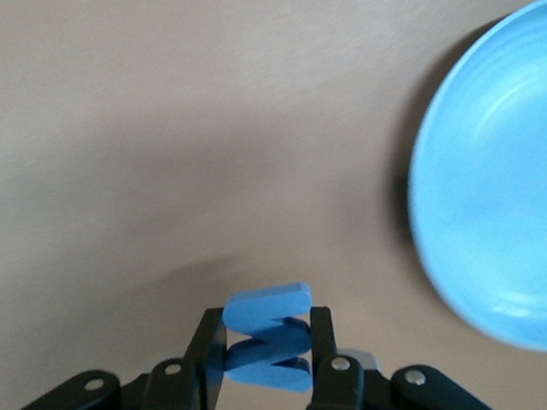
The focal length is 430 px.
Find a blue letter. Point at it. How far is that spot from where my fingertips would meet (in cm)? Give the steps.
Where the fingertips would meet: pixel (267, 328), depth ≈ 16.4 cm
Blue letter: pixel (267, 338), depth ≈ 15.1 cm
Ahead = object depth − fingertip depth = 15.1 − 16.4 = -1.3 cm
Right of the fingertips ≈ 0.1 cm
Down from the fingertips ≈ -0.1 cm
Total distance = √(ahead² + right² + down²) = √((-1.3)² + 0.1² + (-0.1)²) = 1.3 cm
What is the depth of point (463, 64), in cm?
20.9
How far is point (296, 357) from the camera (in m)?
0.153
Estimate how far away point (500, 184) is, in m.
0.244
